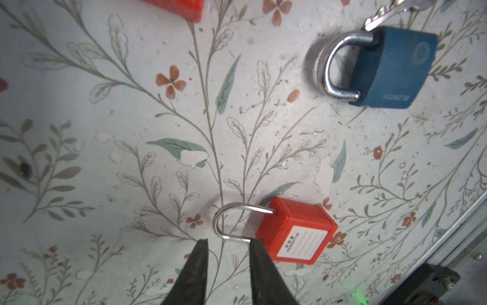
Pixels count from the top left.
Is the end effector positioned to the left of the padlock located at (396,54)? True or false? True.
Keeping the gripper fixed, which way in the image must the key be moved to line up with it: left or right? Left.
